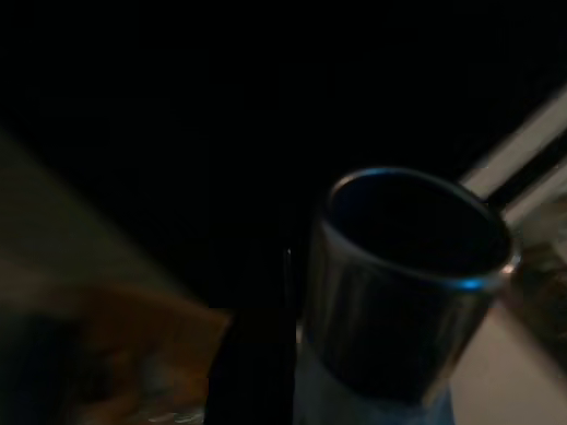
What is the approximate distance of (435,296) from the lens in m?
0.082

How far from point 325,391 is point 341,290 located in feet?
0.099

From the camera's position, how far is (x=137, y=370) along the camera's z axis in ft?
2.461

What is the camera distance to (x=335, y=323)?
9.6 centimetres

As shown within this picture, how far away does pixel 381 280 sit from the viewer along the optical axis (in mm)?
84

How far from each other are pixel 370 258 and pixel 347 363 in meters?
0.030

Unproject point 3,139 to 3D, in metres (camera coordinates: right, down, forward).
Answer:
(-0.596, -0.155, 0.915)

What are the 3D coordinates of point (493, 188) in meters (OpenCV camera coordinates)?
(0.379, -0.043, 0.794)

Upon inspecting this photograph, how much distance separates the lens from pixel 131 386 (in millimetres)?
725

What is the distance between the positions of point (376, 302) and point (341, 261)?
0.011 m

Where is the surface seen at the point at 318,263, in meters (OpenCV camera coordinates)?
(0.007, 0.011, 0.094)

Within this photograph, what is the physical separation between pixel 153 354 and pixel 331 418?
0.749 meters

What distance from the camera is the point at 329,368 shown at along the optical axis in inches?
3.99

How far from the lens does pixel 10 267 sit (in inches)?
30.09

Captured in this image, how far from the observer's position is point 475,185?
77.1 centimetres

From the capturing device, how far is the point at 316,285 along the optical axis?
96 mm
